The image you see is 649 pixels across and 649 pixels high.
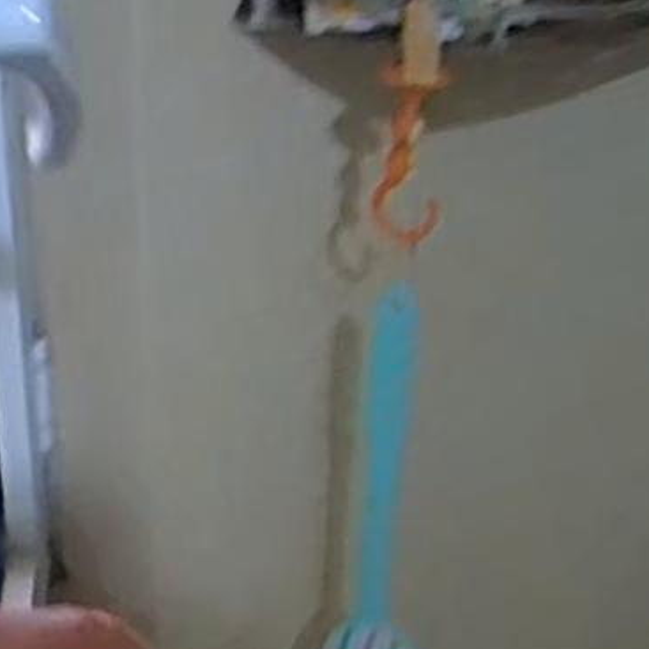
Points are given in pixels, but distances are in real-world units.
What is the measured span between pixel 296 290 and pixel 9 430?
25.6 centimetres

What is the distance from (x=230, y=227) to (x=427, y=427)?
1.181 feet

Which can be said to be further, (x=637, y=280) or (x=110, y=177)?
(x=637, y=280)

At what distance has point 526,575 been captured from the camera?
117.0 centimetres

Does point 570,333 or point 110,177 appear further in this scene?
point 570,333

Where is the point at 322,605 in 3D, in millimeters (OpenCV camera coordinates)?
(-2, 252, 1120)

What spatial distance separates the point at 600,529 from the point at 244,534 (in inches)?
12.33

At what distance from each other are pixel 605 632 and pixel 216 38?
0.64 metres

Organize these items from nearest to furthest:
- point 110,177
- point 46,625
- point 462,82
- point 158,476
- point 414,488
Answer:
point 46,625, point 110,177, point 158,476, point 462,82, point 414,488

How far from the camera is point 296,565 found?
1099mm

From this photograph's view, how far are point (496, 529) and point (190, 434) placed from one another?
1.200ft

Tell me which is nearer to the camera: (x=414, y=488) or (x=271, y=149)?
(x=271, y=149)

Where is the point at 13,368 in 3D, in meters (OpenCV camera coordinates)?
(-0.210, 0.031, 0.873)

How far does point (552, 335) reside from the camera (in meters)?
1.05

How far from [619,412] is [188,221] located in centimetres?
39.4

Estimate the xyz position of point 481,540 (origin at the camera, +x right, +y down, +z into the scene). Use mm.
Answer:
(151, 207, 1191)

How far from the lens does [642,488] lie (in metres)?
1.04

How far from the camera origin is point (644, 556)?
107.0 cm

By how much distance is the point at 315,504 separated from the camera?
1.10m

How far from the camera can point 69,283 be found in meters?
0.91

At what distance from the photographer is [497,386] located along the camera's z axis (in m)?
1.11

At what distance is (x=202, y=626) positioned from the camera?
99.3 centimetres

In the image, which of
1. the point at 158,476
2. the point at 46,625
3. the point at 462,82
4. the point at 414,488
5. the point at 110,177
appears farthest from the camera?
the point at 414,488
